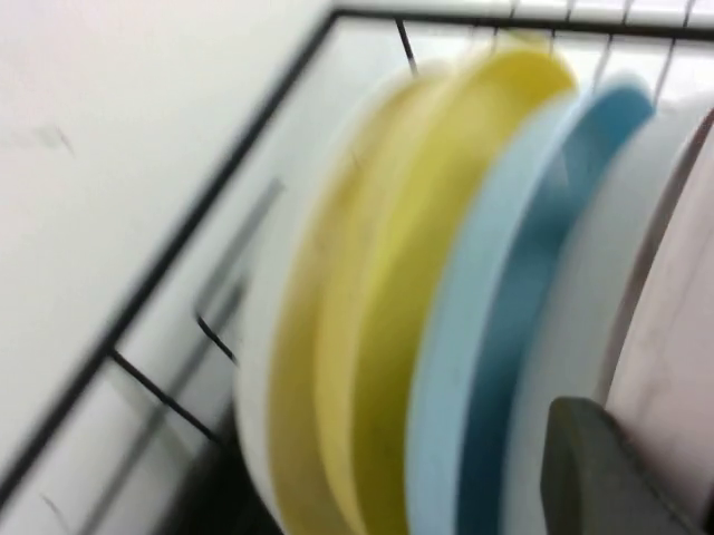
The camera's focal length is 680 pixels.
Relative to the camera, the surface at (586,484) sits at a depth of 8.7 centimetres.
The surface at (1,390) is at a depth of 32.9 centimetres.
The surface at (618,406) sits 10.6 centimetres from the camera.
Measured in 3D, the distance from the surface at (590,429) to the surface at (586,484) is 1.4 centimetres.
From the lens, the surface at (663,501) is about 8.2 centimetres away.
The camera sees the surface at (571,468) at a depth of 9.8 centimetres.
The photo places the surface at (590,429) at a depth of 9.9 centimetres.
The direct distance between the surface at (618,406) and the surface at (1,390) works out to 31.0 centimetres.
